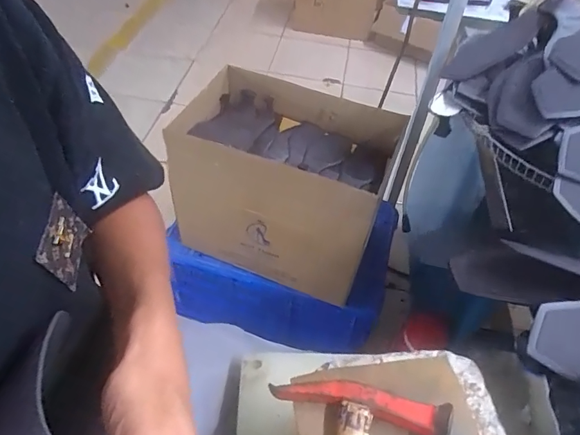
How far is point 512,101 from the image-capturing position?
0.553 meters

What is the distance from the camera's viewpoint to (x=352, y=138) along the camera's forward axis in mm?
1014

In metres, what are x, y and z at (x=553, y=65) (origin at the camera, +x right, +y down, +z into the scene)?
(0.311, -0.179, 0.514)

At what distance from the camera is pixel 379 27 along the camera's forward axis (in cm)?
243.5

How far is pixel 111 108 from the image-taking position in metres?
0.365

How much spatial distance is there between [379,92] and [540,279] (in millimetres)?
1925

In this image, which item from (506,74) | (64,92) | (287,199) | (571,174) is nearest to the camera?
(64,92)

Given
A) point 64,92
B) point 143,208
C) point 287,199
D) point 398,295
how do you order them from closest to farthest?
point 64,92 < point 143,208 < point 287,199 < point 398,295

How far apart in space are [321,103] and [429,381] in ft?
2.389

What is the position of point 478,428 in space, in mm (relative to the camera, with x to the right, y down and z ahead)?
(160, 180, 370)

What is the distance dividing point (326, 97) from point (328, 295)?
46.1cm

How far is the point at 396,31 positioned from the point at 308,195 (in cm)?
189.5

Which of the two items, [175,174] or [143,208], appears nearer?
[143,208]

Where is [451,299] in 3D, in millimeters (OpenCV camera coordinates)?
(479, 244, 1296)

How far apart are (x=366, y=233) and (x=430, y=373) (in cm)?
45.9

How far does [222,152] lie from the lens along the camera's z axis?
84.2 centimetres

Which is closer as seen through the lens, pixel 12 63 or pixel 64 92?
pixel 12 63

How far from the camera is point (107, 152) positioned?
351 mm

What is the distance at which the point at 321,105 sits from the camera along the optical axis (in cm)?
99.3

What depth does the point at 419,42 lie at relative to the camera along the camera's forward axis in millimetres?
2354

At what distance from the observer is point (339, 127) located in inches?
40.00

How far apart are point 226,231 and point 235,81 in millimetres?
359

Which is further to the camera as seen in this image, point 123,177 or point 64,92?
point 123,177
